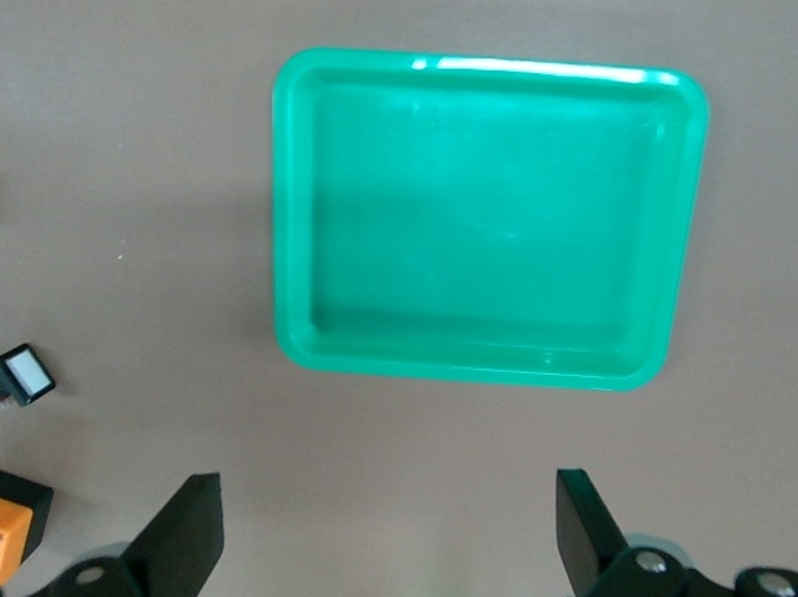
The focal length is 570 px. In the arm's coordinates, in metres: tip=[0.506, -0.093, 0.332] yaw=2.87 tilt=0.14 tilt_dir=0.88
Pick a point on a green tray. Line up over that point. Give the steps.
Green tray: pixel (483, 212)
Spot straight below the gripper: (432, 249)
Error right in the picture ≈ 0.044 m
Error up in the picture ≈ 0.031 m
Picture right, in the arm's axes = (cos(yaw), sin(yaw)) = (cos(2.87), sin(2.87)) = (-0.963, 0.268)
Picture up, in the arm's axes = (-sin(yaw), cos(yaw)) = (-0.268, -0.963)
Move = error right × picture right + error up × picture up = 0.044 × (-0.963, 0.268) + 0.031 × (-0.268, -0.963) = (-0.051, -0.018) m
New position = tip + move = (0.506, -0.093) + (-0.051, -0.018) = (0.455, -0.111) m
Length of the move = √((-0.051)² + (-0.018)²) = 0.054 m
Lined up before the move (within 0.02 m)? 0.054 ≥ 0.02, so no
